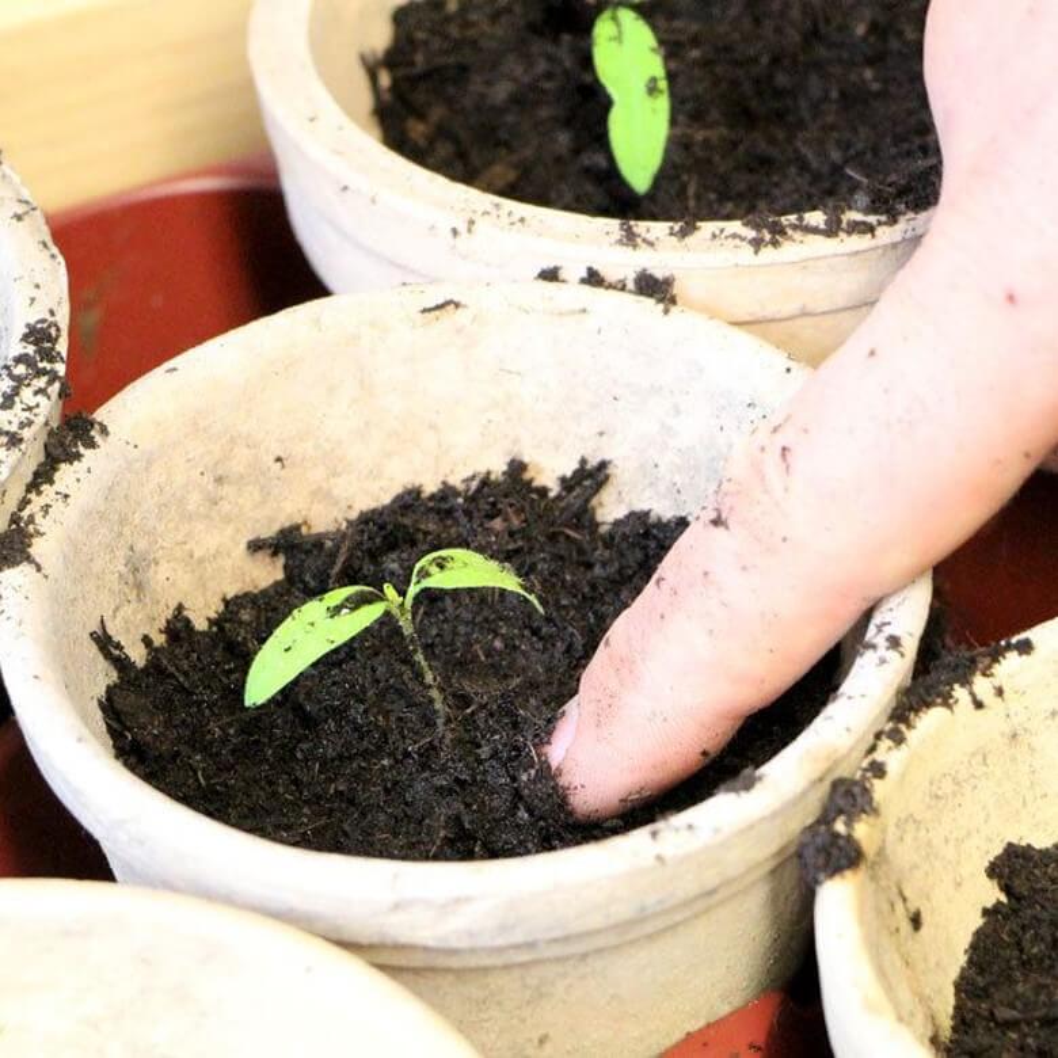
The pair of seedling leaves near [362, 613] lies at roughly twenty-seven centimetres from the camera.
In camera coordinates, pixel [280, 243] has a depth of thirty-nine centimetres.
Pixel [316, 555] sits thirty-one centimetres from the camera.
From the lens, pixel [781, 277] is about thirty-one centimetres away.
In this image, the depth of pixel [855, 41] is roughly thirty-eight centimetres.
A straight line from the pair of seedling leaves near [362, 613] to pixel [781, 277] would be seven centimetres long.
